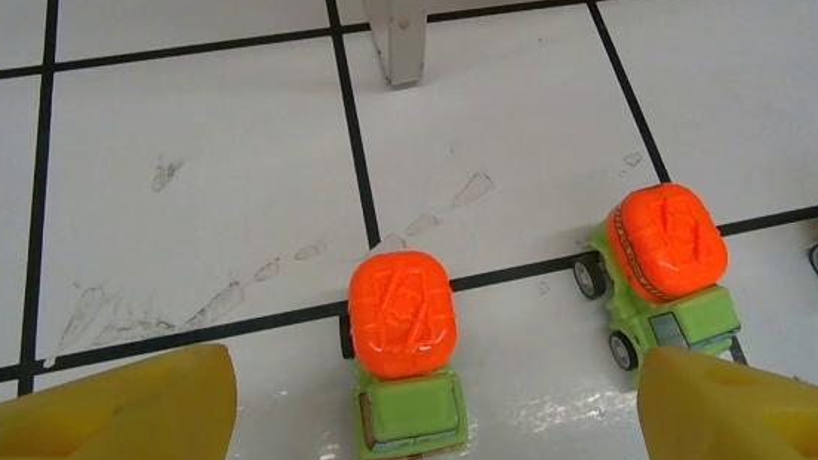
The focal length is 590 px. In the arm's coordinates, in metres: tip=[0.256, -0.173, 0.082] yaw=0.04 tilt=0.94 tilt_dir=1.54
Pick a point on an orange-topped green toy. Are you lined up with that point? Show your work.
Orange-topped green toy: pixel (409, 408)
Spot straight below the gripper: (416, 401)
Gap right in the picture: about -0.001 m
Gap up in the picture: about -0.001 m
Picture right, in the arm's axes = (cos(yaw), sin(yaw)) = (cos(0.04), sin(0.04)) = (0.999, 0.040)
Picture up, in the arm's axes = (-sin(yaw), cos(yaw)) = (-0.040, 0.999)
Move = gap right * picture right + gap up * picture up = -0.001 * (0.999, 0.040) + (-0.001) * (-0.040, 0.999) = (-0.001, -0.001) m
New position = tip + move = (0.256, -0.173) + (-0.001, -0.001) = (0.255, -0.174) m
Distance to move = sqrt((-0.001)^2 + (-0.001)^2) = 0.001 m
Lined up (within 0.02 m)? 0.001 < 0.02, so yes
